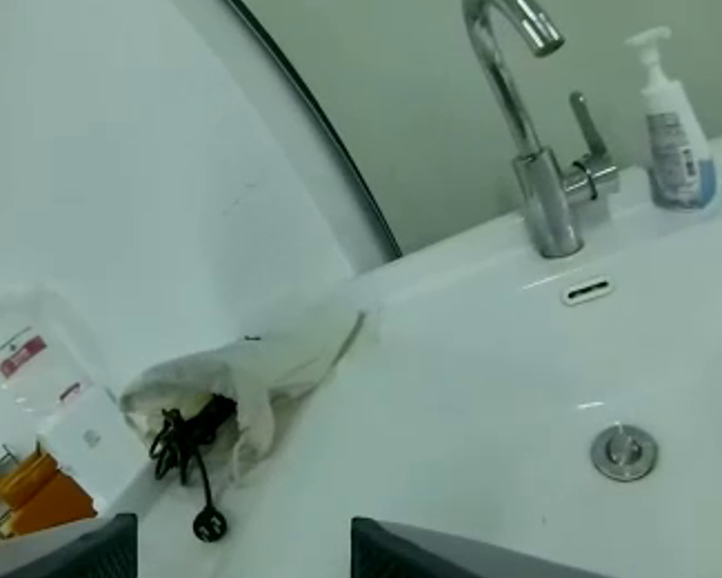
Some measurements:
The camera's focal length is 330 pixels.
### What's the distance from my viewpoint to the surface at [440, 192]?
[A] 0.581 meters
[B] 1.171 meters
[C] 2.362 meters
[A] 0.581 meters

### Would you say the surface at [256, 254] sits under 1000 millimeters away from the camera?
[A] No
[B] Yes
[B] Yes

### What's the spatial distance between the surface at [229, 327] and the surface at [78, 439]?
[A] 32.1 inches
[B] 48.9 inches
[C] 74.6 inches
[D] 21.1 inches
[A] 32.1 inches

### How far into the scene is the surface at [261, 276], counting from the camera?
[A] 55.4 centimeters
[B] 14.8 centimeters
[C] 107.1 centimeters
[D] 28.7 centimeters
[A] 55.4 centimeters

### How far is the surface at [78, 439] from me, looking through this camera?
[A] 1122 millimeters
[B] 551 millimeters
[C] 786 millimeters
[C] 786 millimeters

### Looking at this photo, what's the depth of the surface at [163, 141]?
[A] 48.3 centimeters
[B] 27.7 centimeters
[A] 48.3 centimeters

